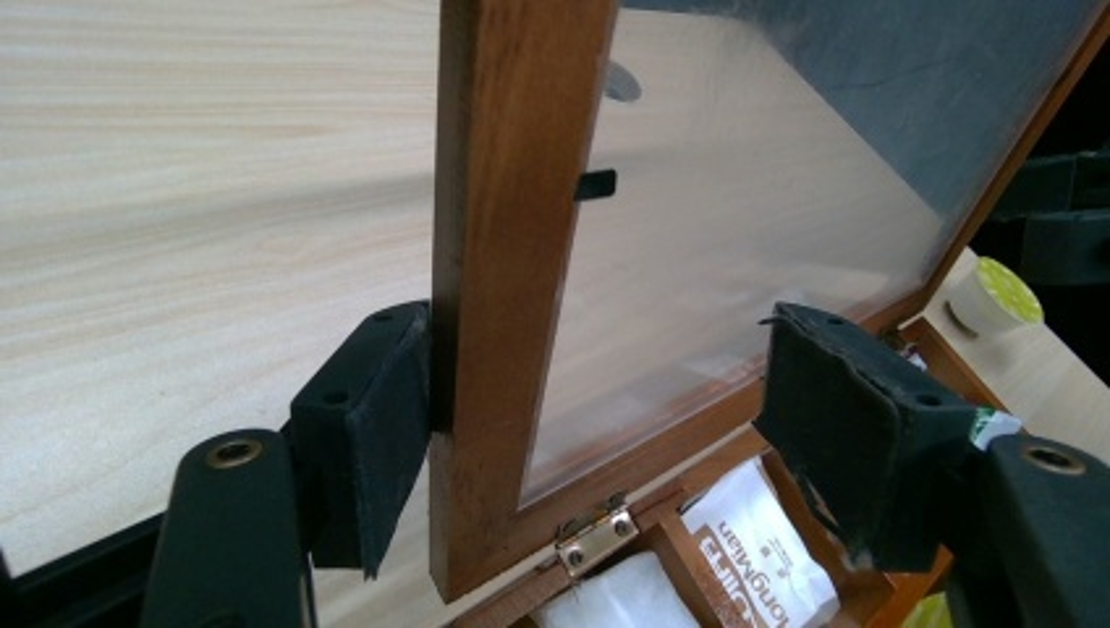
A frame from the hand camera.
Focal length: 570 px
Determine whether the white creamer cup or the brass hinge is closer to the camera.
The brass hinge
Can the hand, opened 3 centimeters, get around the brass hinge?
Yes
